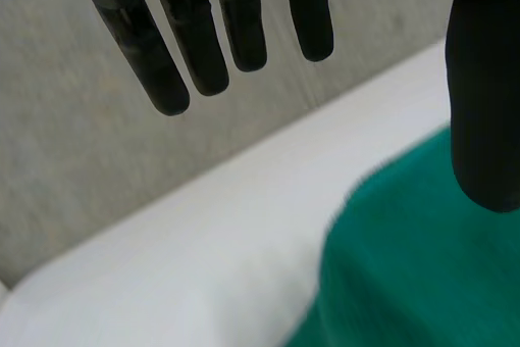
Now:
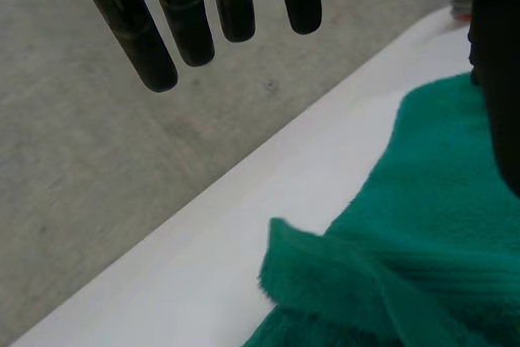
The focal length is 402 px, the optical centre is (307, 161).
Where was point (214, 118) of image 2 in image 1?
[340, 42]
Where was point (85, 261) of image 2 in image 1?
[210, 150]
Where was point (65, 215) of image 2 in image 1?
[201, 107]
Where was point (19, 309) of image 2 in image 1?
[157, 178]
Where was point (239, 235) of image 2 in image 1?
[365, 152]
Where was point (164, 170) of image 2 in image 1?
[287, 83]
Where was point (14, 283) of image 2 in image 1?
[156, 155]
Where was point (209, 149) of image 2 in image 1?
[329, 71]
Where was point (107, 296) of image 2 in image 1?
[234, 182]
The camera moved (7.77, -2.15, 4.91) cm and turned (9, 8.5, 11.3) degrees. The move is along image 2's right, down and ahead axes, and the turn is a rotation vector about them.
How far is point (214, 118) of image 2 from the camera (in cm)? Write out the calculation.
Match in image 1: (340, 42)
Lens distortion: small
Corrected for the turn = (340, 42) rotated by (-9, -8.5, -11.3) degrees = (263, 109)
Parallax in x = 263 − 214 = 49 px
Pixels from centre = 263 − 307 = -44 px
Depth = (focal length × move right − pixels from centre × move ahead) / parallax = (402 × 7.77 − (-44) × 4.91) / 49 = (3123.54 − (-216.04)) / 49 = 3339.58 / 49 = 68.2 cm
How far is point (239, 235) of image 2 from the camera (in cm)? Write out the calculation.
Match in image 1: (365, 152)
Lens distortion: small
Corrected for the turn = (365, 152) rotated by (-9, -8.5, -11.3) degrees = (309, 210)
Parallax in x = 309 − 239 = 70 px
Pixels from centre = 309 − 307 = 2 px
Depth = (focal length × move right − pixels from centre × move ahead) / parallax = (402 × 7.77 − 2 × 4.91) / 70 = (3123.54 − 9.82) / 70 = 3113.72 / 70 = 44.5 cm
